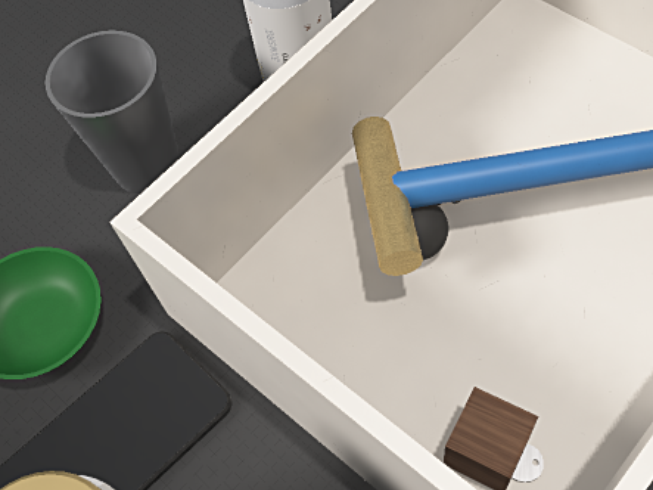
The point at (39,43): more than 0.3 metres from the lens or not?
Yes.
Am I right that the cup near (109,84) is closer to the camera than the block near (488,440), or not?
No.
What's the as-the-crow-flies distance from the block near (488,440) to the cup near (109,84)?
0.358 metres.
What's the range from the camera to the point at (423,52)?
0.611 metres.
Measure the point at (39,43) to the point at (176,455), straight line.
0.391 metres.
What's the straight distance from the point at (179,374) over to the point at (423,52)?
0.297 metres.
